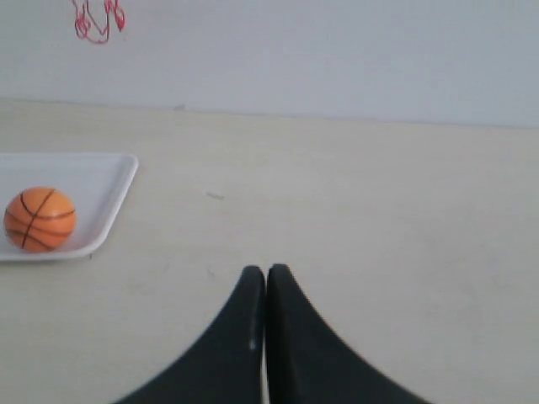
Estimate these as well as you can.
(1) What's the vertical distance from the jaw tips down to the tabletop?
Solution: The drop is 18.8 centimetres.
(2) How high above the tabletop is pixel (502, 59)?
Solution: It's 10.3 centimetres up.
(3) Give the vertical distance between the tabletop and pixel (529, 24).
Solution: Its height is 15.2 centimetres.
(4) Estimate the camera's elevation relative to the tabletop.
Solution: It's 28.2 centimetres up.
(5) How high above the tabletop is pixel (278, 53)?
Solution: Its height is 10.0 centimetres.
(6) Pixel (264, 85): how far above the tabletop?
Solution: Its height is 5.1 centimetres.
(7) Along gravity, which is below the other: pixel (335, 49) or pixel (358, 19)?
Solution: Pixel (335, 49) is lower.
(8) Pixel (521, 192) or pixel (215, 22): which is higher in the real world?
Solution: Pixel (215, 22) is higher.
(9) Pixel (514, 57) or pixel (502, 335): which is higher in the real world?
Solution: It's pixel (514, 57).
